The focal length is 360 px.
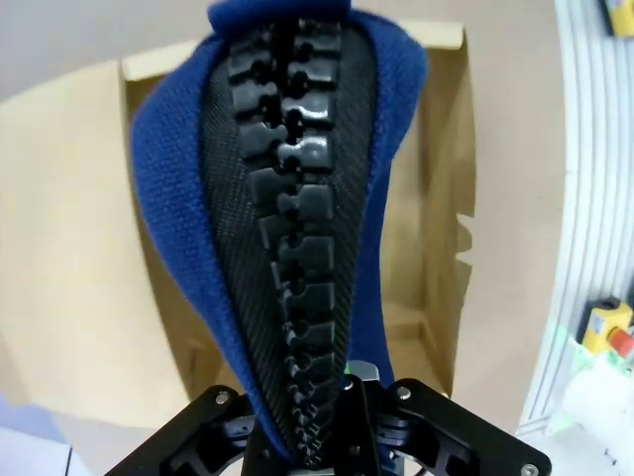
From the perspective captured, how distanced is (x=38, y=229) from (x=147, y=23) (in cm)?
17.0

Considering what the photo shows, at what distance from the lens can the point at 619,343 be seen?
39.0 centimetres

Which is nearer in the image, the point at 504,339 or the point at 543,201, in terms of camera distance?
the point at 543,201

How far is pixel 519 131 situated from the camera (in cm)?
25.2

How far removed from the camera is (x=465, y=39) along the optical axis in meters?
0.156

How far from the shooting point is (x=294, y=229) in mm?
60

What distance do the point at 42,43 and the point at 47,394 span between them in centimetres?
30.0

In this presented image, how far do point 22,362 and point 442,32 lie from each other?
37.3 centimetres

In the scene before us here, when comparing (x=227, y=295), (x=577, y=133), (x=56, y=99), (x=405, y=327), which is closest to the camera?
(x=227, y=295)

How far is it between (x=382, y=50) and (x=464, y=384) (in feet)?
1.157

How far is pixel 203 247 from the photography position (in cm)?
6.0

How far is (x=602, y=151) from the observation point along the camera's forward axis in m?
0.384

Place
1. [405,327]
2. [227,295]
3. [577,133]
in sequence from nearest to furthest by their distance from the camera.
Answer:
[227,295]
[405,327]
[577,133]

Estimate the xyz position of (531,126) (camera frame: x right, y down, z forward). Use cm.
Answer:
(17.7, -9.7, 25.0)

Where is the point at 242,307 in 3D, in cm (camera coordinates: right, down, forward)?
(-1.4, 1.2, 6.4)

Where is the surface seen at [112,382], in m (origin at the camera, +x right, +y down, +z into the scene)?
(-0.144, 0.097, 0.211)

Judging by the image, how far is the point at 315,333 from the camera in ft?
0.219

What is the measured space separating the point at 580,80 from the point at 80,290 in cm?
58.2

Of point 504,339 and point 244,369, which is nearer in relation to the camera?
point 244,369

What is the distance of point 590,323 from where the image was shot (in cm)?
43.9

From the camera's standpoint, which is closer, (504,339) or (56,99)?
(56,99)

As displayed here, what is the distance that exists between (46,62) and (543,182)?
44.3cm

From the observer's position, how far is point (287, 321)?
6.6 cm
